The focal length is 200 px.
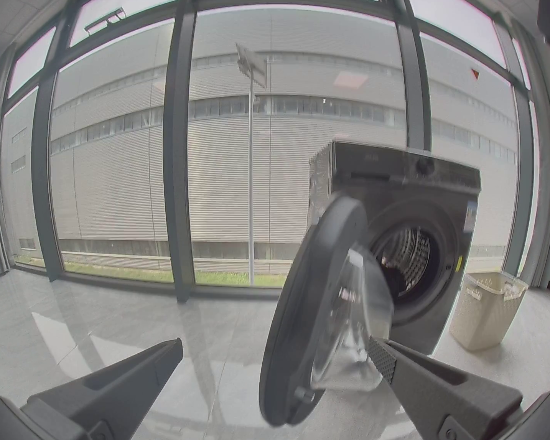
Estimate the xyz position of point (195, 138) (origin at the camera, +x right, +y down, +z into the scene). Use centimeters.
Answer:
(-47.2, -49.8, 112.0)

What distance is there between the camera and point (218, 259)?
1238 mm

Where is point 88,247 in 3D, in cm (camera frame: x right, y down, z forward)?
(-151.9, 18.6, 122.7)

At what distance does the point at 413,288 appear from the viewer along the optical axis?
64.0 centimetres

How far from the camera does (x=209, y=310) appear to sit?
1065mm

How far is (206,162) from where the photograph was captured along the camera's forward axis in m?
1.14

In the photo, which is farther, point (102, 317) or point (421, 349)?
point (102, 317)

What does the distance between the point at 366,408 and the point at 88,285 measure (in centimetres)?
197.2

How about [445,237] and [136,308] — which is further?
[136,308]

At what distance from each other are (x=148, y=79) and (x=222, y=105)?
0.56 meters

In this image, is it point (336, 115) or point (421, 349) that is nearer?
point (421, 349)

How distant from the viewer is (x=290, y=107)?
3.573 ft

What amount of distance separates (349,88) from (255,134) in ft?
2.12

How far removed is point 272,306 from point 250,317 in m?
0.17

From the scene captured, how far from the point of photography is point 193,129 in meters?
1.11

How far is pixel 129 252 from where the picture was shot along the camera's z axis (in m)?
1.25

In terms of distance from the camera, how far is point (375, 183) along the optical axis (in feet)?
1.69
